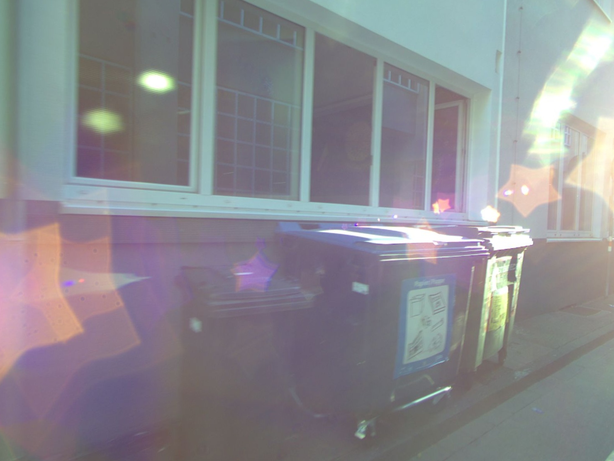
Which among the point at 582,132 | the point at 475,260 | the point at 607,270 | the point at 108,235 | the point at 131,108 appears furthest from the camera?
the point at 607,270

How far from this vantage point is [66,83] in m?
2.18

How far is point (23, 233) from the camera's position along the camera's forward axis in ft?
6.61

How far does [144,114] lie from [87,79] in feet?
1.19

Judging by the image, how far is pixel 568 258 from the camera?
688cm

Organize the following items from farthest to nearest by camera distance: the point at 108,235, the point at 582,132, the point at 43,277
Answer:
1. the point at 582,132
2. the point at 108,235
3. the point at 43,277

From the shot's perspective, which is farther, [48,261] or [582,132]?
[582,132]

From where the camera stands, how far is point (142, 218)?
2424 mm

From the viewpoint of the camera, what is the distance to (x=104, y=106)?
2.51 metres

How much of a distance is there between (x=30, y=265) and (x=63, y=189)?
418 mm

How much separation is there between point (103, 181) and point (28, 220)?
0.59m

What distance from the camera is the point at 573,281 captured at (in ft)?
23.3

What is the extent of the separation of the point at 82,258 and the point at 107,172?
620mm

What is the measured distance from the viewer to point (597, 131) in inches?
316

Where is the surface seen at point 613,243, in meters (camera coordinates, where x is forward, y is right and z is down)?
(7.88, 5.91, 0.24)

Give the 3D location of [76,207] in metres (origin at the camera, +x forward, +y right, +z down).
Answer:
(2.21, -1.23, -0.12)

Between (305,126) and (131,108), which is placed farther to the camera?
(305,126)

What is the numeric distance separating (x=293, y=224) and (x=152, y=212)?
101 centimetres

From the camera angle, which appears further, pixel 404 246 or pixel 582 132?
pixel 582 132

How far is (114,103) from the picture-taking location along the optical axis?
2577mm

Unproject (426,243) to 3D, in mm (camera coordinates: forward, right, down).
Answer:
(2564, 747, 81)

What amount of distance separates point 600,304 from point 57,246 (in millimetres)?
8477

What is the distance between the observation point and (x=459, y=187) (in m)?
5.42
